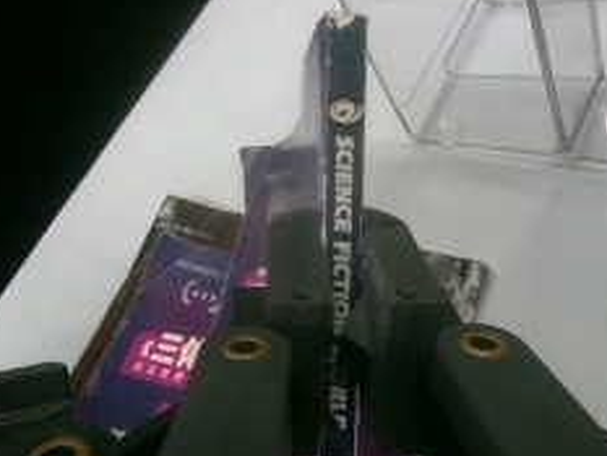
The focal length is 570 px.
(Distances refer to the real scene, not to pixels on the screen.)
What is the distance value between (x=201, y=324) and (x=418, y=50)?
0.18 m

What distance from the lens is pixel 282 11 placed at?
441 mm

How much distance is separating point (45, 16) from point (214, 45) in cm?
85.8

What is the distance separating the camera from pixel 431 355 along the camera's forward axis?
0.08 m

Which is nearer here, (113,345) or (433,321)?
(433,321)

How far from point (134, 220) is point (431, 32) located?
0.23m

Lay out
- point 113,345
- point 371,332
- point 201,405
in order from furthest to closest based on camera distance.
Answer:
point 113,345 → point 371,332 → point 201,405

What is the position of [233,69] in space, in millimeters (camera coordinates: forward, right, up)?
(430, -54, 122)

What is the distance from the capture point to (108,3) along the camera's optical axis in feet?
4.06

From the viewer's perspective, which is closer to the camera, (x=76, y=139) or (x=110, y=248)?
(x=110, y=248)

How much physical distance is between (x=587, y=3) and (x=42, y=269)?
0.38m

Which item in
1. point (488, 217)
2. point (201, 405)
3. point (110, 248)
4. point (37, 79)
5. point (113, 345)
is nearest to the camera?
point (201, 405)

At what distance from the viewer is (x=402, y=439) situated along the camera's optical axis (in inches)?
3.20

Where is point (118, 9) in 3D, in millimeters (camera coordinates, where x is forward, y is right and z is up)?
(1264, -423, 500)

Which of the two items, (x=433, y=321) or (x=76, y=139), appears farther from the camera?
(x=76, y=139)

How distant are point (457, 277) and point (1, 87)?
1116 millimetres

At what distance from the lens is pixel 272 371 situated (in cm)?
6.6

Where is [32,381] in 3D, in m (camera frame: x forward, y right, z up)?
(0.282, -0.137, -0.078)

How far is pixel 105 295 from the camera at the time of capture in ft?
1.17

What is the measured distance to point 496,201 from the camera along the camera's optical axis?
10.16 inches

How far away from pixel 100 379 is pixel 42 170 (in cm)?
100.9

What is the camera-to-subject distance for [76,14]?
118.5cm

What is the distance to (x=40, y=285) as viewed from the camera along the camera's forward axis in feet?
1.31
